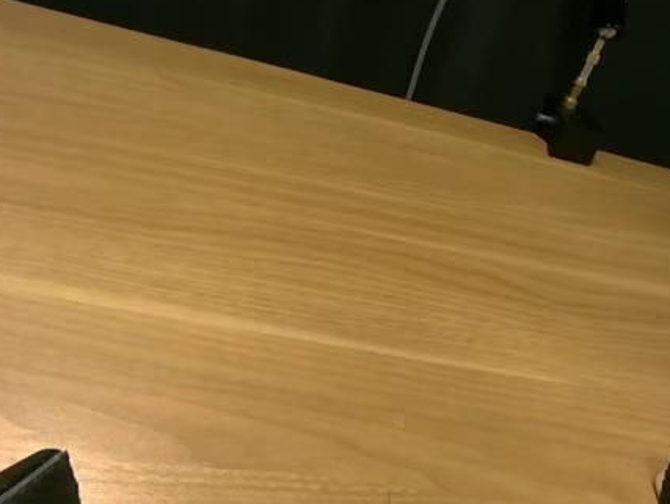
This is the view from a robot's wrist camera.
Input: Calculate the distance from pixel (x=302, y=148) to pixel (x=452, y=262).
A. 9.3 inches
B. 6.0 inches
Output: B
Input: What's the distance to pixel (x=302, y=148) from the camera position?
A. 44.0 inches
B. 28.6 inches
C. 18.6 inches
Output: C
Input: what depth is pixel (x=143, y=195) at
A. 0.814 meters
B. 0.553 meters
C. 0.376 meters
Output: C
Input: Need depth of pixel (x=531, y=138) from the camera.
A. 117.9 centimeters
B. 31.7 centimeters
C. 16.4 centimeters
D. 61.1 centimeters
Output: D
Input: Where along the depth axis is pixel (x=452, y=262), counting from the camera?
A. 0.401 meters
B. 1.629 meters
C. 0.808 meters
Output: A
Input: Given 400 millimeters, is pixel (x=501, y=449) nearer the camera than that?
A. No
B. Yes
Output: B
